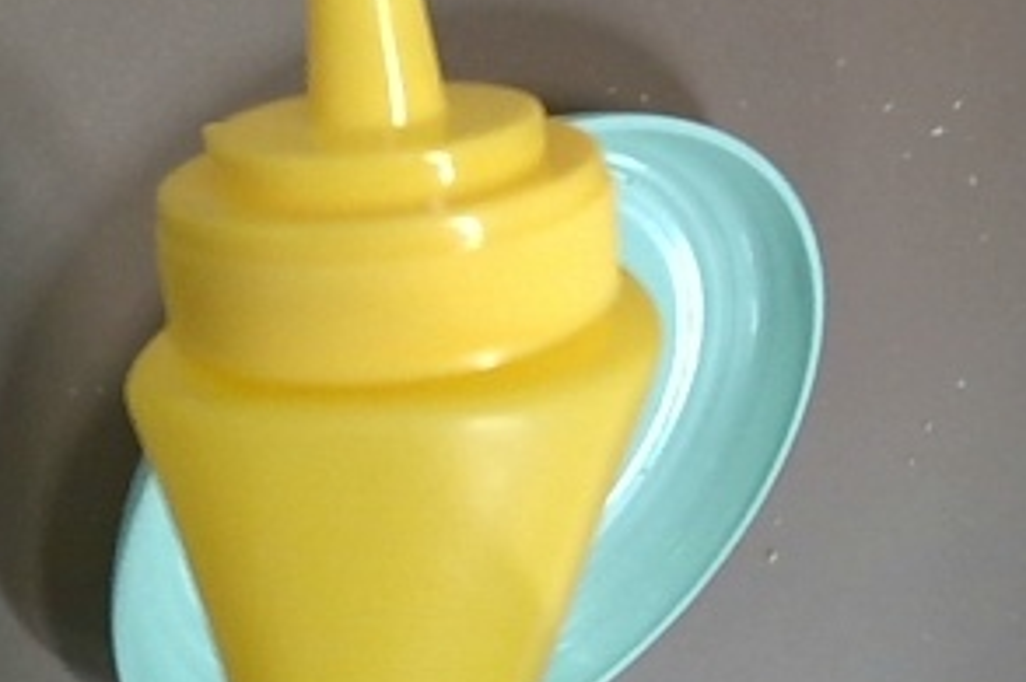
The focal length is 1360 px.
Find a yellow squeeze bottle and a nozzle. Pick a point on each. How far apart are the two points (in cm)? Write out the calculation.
Yellow squeeze bottle: pixel (390, 386), depth ≈ 10.6 cm
Nozzle: pixel (376, 68), depth ≈ 11.0 cm
Offset in the image plane ≈ 2.6 cm
Depth offset = 11.0 - 10.6 = 0.4 cm
Total distance = sqrt(offset in the image plane^2 + depth offset^2) = sqrt(2.6^2 + 0.4^2) = 2.6 cm
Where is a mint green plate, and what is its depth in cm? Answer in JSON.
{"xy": [716, 243], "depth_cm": 35.1}
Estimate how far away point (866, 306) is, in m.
0.434
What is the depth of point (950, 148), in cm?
41.8
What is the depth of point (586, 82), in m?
0.314
